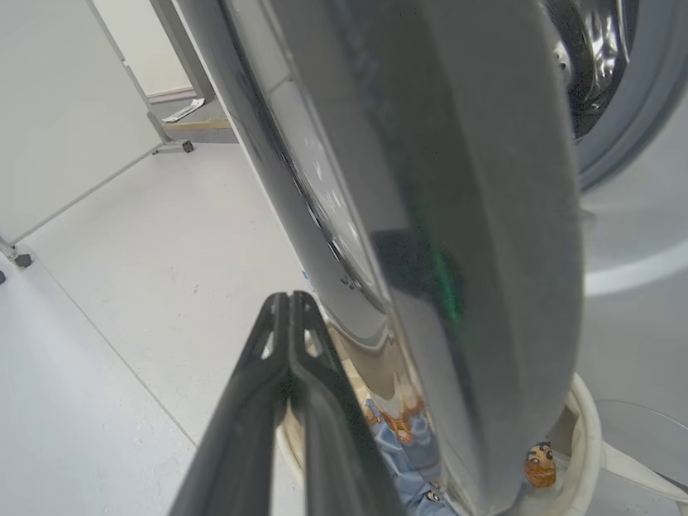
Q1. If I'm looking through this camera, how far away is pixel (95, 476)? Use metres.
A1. 0.686m

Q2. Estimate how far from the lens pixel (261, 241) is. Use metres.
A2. 1.175m

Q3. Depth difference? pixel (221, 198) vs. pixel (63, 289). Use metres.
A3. 0.240m

